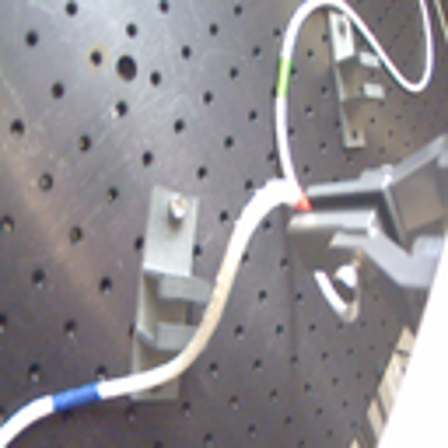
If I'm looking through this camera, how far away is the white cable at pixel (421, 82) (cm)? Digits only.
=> 37.7
